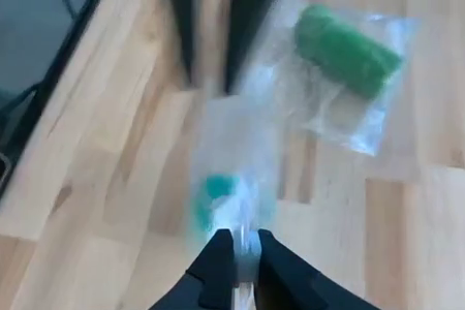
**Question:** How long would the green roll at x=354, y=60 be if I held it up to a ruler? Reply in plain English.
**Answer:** 0.103 meters.

